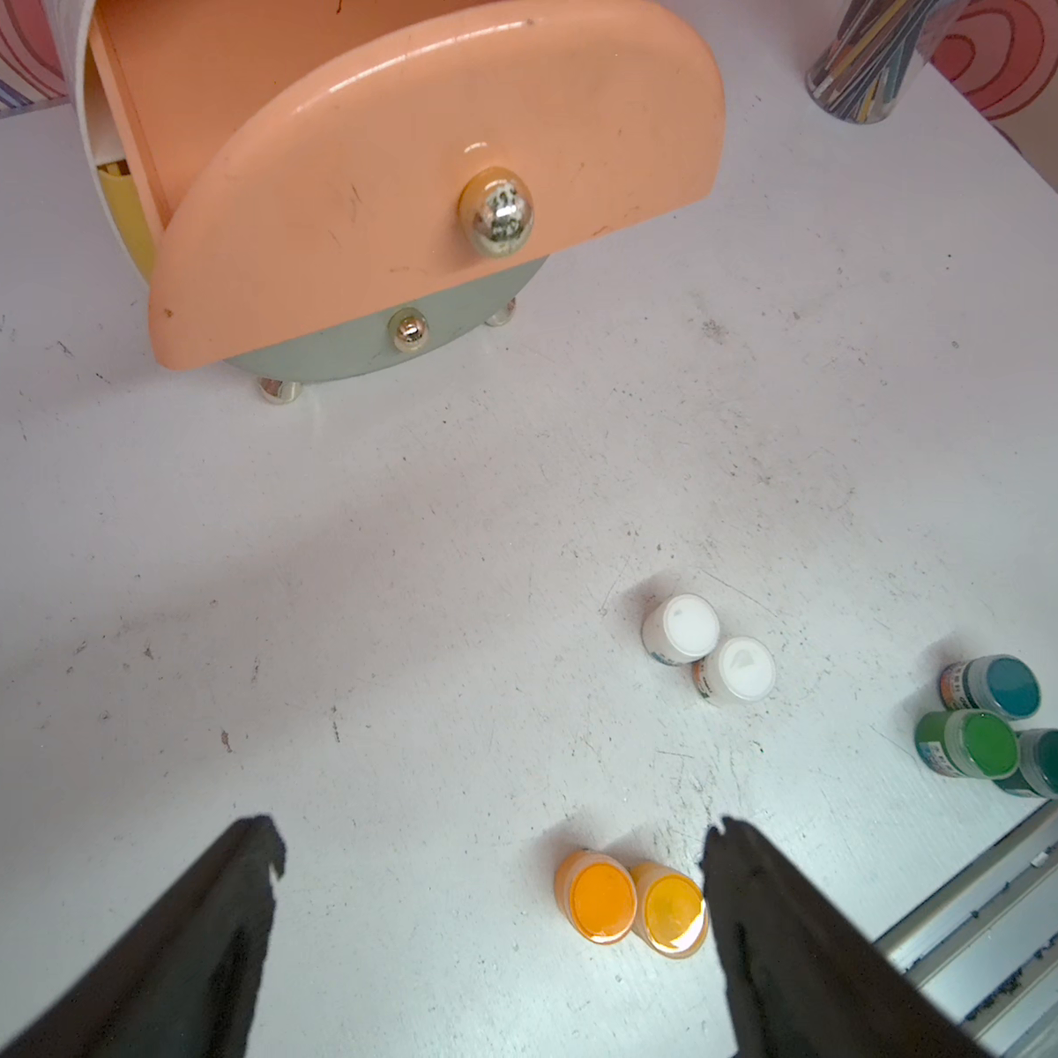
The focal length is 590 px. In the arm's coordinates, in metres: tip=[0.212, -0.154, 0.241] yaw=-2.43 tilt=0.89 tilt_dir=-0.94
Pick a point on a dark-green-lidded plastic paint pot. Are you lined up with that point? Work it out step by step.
Dark-green-lidded plastic paint pot: pixel (1057, 773)
Where the gripper would land, going straight down: (443, 813)
Offset right in the image ≈ 0.321 m
Offset up in the image ≈ 0.017 m
Image right, in the arm's axes = (cos(yaw), sin(yaw)) = (cos(-2.43), sin(-2.43)) = (-0.757, -0.653)
Image up, in the arm's axes = (-sin(yaw), cos(yaw)) = (0.653, -0.757)
Move = offset right × image right + offset up × image up = 0.321 × (-0.757, -0.653) + 0.017 × (0.653, -0.757) = (-0.232, -0.222) m
Target = tip + move = (0.212, -0.154) + (-0.232, -0.222) = (-0.020, -0.376) m
Length of the move = √((-0.232)² + (-0.222)²) = 0.321 m
Lined up (within 0.02 m)? 0.321 ≥ 0.02, so no
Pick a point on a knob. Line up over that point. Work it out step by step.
Knob: pixel (498, 218)
Where the gripper would land, going straight down: (443, 813)
Offset right in the image ≈ 0.004 m
Offset up in the image ≈ 0.151 m
Image right, in the arm's axes = (cos(yaw), sin(yaw)) = (cos(-2.43), sin(-2.43)) = (-0.757, -0.653)
Image up, in the arm's axes = (-sin(yaw), cos(yaw)) = (0.653, -0.757)
Move = offset right × image right + offset up × image up = 0.004 × (-0.757, -0.653) + 0.151 × (0.653, -0.757) = (0.096, -0.117) m
Target = tip + move = (0.212, -0.154) + (0.096, -0.117) = (0.308, -0.271) m
Length of the move = √(0.096² + (-0.117)²) = 0.151 m
Lined up before the move (within 0.02 m)? 0.151 ≥ 0.02, so no
